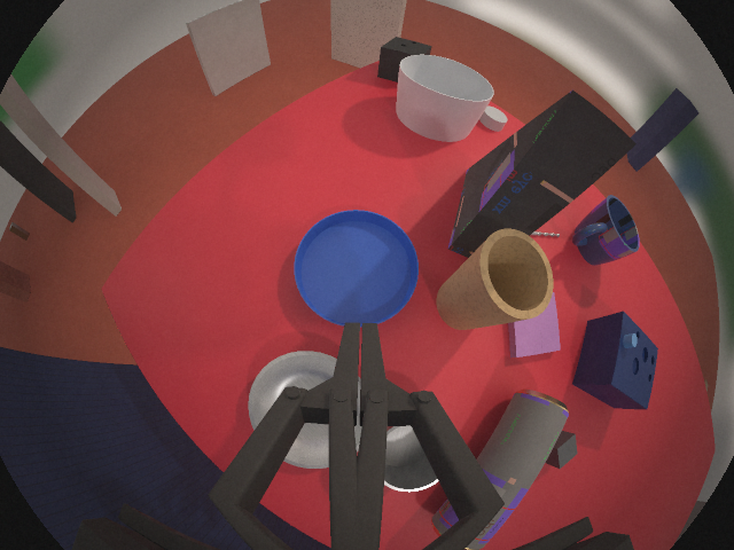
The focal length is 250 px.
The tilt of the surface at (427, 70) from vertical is 4°.
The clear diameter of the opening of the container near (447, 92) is 10.9 cm.
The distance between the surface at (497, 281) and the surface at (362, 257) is 10.8 cm.
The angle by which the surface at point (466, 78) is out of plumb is 3°.
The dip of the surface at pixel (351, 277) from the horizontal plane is 0°.
